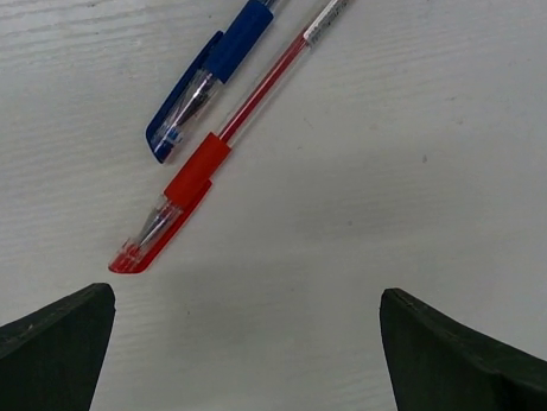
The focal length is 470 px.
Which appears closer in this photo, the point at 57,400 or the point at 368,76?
the point at 57,400

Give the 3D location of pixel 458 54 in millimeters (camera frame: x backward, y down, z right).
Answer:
(-183, -58, 71)

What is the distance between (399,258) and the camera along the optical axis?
19.8cm

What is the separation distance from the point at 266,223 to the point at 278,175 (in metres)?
0.020

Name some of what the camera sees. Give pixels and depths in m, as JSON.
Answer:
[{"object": "red pen", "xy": [231, 128], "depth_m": 0.176}, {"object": "blue pen", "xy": [231, 50], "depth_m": 0.164}]

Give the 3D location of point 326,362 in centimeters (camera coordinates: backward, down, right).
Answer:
(-20.4, 7.1, 2.4)

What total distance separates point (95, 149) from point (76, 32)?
40mm

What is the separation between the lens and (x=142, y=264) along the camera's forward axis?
18.0 centimetres

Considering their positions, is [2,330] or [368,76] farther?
[368,76]

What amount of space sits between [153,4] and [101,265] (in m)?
0.099

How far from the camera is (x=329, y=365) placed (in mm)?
205

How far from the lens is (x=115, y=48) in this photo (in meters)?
0.166

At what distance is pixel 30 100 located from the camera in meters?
0.165

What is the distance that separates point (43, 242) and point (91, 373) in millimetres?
71

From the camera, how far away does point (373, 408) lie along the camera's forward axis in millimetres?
213

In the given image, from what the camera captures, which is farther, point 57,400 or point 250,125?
point 250,125

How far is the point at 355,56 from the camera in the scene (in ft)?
0.584

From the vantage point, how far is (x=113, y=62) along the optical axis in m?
0.167
